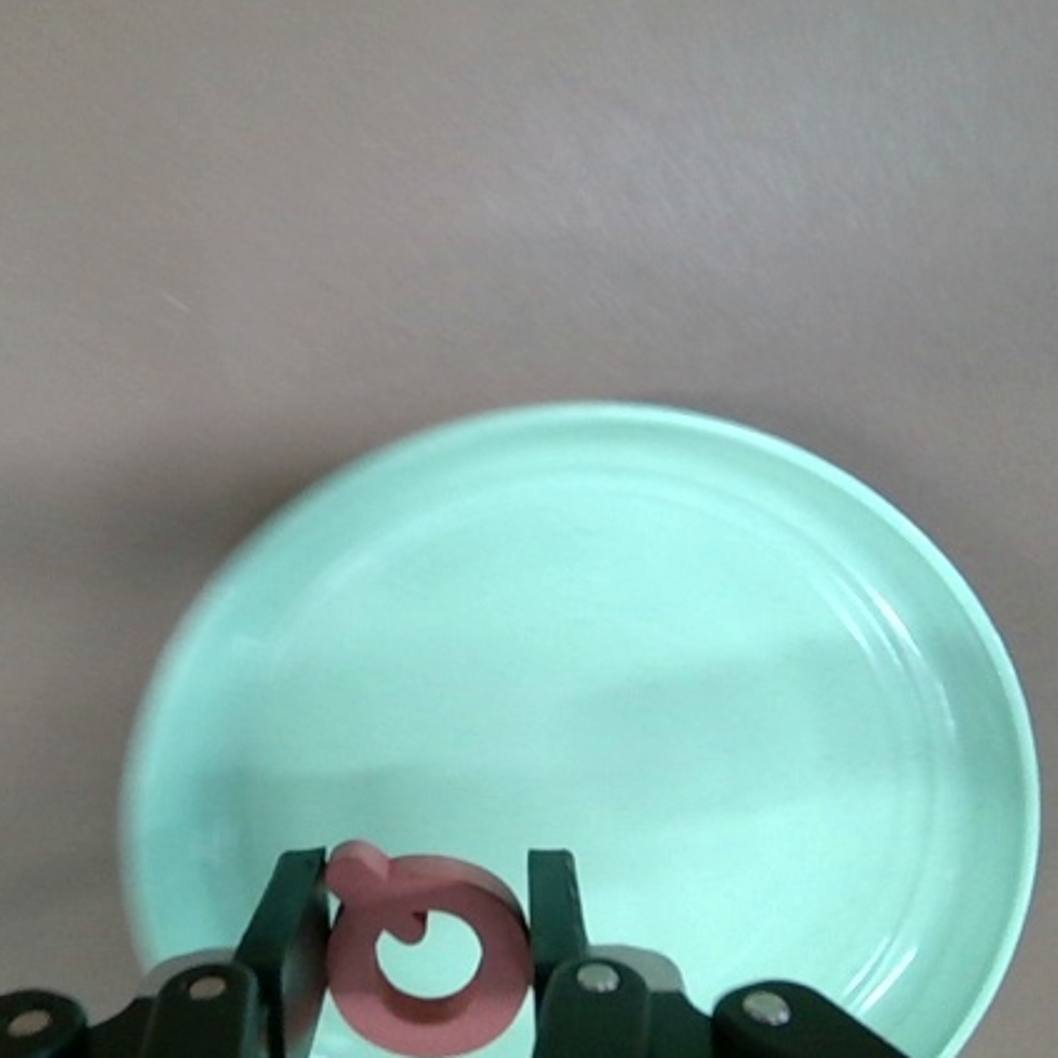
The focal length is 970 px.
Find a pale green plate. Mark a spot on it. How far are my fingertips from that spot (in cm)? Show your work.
Where the fingertips would meet: at (424, 901), depth ≈ 16.4 cm
Pale green plate: at (629, 634), depth ≈ 21.9 cm
Forward = object depth - fingertip depth = 21.9 - 16.4 = 5.5 cm
Right of the fingertips ≈ 4.3 cm
Down from the fingertips ≈ -4.1 cm
Distance = √(forward² + right² + down²) = √(5.5² + 4.3² + (-4.1)²) = 8.1 cm
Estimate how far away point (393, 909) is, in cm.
15.5
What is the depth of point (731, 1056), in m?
0.10
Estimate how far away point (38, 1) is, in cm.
19.7
